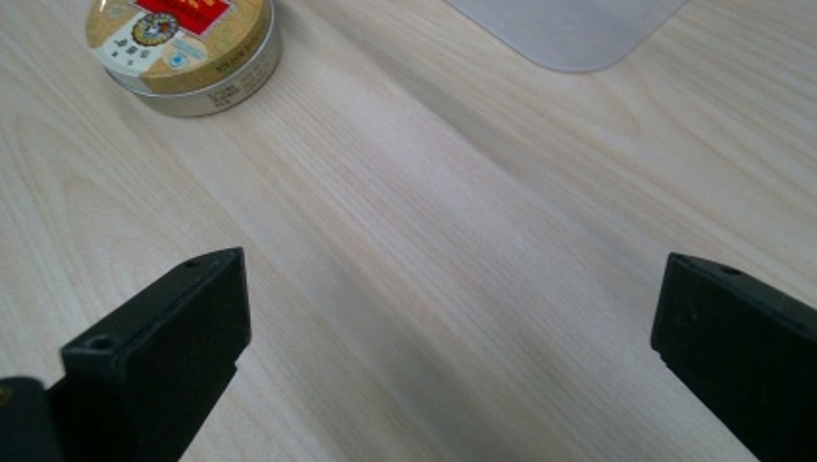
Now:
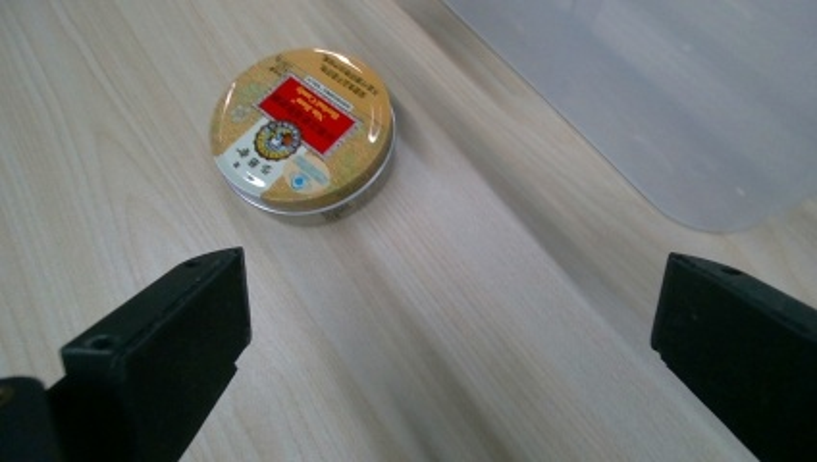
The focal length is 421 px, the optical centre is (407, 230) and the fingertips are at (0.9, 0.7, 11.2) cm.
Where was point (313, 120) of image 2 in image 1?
[189, 8]
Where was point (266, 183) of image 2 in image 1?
[145, 65]
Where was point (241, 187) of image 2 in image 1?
[120, 71]
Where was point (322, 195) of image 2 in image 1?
[200, 67]
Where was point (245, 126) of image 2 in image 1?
[122, 21]
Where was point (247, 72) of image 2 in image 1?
out of view
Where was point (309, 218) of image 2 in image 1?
[198, 106]
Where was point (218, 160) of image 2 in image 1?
[97, 52]
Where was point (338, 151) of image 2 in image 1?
[214, 30]
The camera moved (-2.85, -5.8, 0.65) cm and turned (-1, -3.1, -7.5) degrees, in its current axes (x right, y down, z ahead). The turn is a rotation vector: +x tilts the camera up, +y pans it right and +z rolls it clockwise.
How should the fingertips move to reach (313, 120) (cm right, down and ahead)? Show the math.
Same point in image 1: (189, 8)
Lens distortion: small
Corrected for the turn = (189, 8) rotated by (1, 3.1, 7.5) degrees = (246, -21)
Disparity in y = -21 - 120 = -141 px
Pixels from centre = -21 - 230 = -251 px
Depth = (focal length · move down - pixels from centre · move ahead) / disparity = (421 · (-5.8) - (-251) · 0.65) / (-141) = (-2441.8 - (-163.15)) / (-141) = -2278.65 / (-141) = 16.2 cm
Right of the camera = (x - centre x) · depth / focal length = (313 - 407) · 16.2 / 421 = -3.6 cm
Down from the camera = (y - centre y) · depth / focal length = (120 - 230) · 16.2 / 421 = -4.2 cm
Offset = (right, down, depth) - fingertips = (-3.6, -4.2, 16.2) - (0.9, 0.7, 11.2) = (-4.5, -4.9, 5.0) cm
If I closed now, would that point be between the fingertips? no
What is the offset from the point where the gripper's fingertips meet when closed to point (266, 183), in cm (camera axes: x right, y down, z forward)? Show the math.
Same point in image 1: (145, 65)
Lens distortion: small
Corrected for the turn = (145, 65) rotated by (1, 3.1, 7.5) degrees = (197, 31)
Disparity in y = 31 - 183 = -152 px
Pixels from centre = 31 - 230 = -199 px
Depth = (focal length · move down - pixels from centre · move ahead) / disparity = (421 · (-5.8) - (-199) · 0.65) / (-152) = (-2441.8 - (-129.35)) / (-152) = -2312.45 / (-152) = 15.2 cm
Right of the camera = (x - centre x) · depth / focal length = (266 - 407) · 15.2 / 421 = -5.1 cm
Down from the camera = (y - centre y) · depth / focal length = (183 - 230) · 15.2 / 421 = -1.7 cm
Offset = (right, down, depth) - fingertips = (-5.1, -1.7, 15.2) - (0.9, 0.7, 11.2) = (-6.0, -2.4, 4.0) cm
If I closed now, would that point be between the fingertips? no
